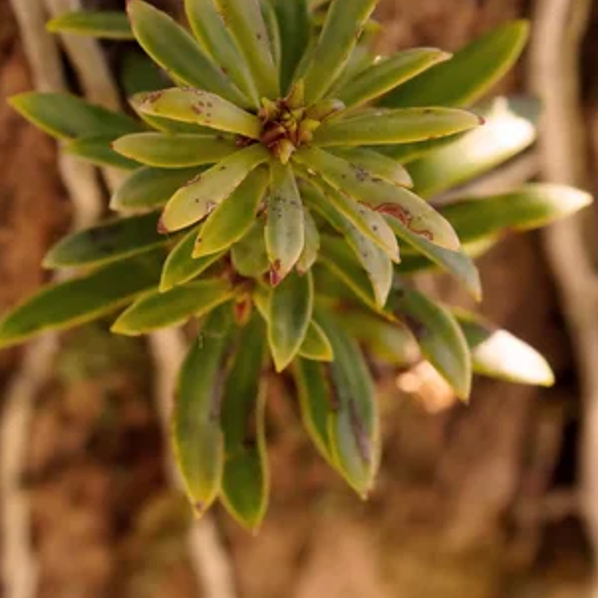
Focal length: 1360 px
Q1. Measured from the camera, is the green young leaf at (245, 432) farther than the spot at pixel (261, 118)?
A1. yep

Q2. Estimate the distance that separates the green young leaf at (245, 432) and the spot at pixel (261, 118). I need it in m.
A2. 0.073

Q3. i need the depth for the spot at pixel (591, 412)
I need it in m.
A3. 0.344

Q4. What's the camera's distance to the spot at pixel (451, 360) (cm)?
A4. 26.3

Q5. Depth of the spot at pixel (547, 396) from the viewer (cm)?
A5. 35.7

